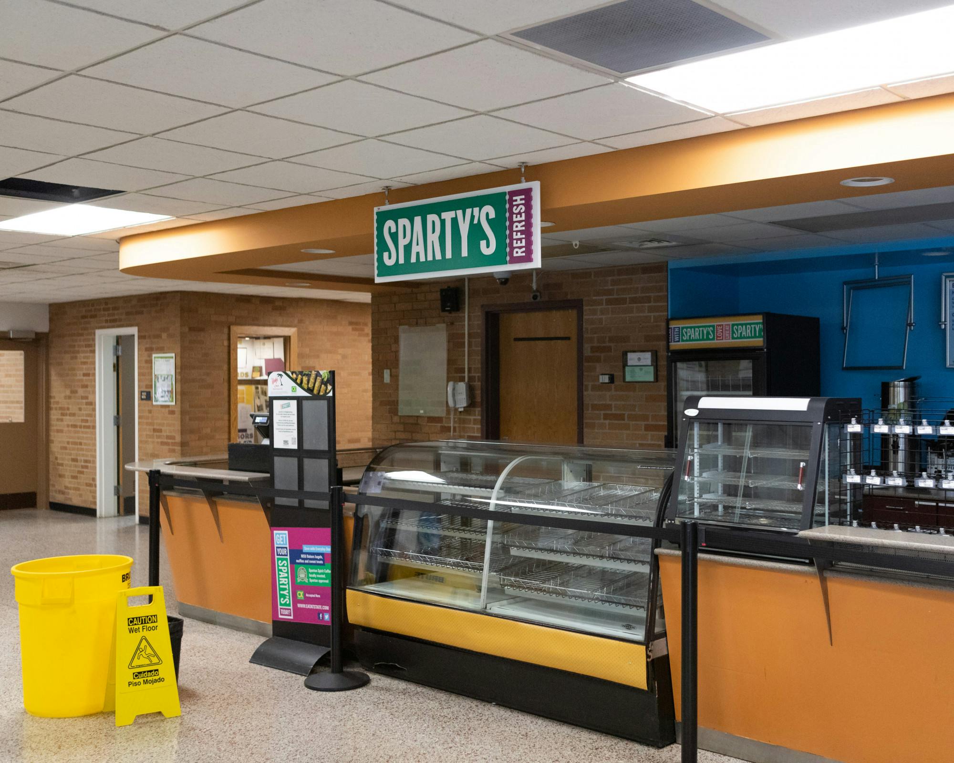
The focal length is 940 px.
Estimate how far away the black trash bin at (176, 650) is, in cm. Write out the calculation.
Opposite edges: (167, 616), (176, 682)
Actual size ≈ 30.1 cm
Size in the image = √((176 − 167)² + (682 − 616)²) = 67 px
Distance = focal length × actual size / size in the image = 940 × 30.1 / 67 = 422.3 cm
